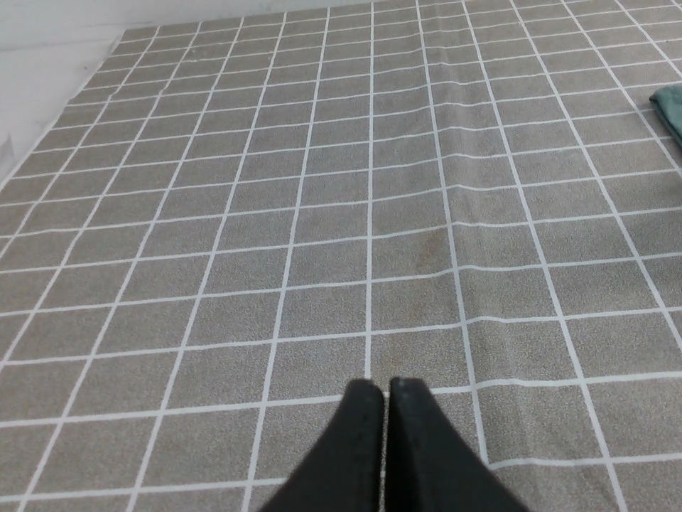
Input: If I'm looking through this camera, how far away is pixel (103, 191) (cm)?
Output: I'd say 46.7 centimeters.
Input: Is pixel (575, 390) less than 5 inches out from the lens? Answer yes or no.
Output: no
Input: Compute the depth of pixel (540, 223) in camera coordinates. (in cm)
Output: I'd estimate 36.3 centimeters.
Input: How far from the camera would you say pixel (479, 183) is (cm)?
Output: Pixel (479, 183) sits about 40.5 centimeters away.
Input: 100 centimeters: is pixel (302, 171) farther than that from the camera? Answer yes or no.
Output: no
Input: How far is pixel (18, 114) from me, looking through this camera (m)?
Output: It's 0.598 meters away.
